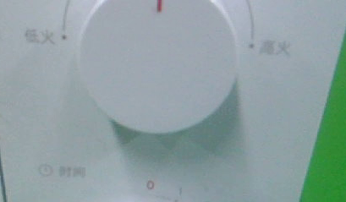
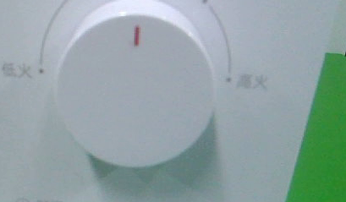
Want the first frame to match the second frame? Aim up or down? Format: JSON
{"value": "up"}

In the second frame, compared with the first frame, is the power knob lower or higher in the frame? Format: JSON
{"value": "lower"}

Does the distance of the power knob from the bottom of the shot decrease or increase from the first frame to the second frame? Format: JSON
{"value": "decrease"}

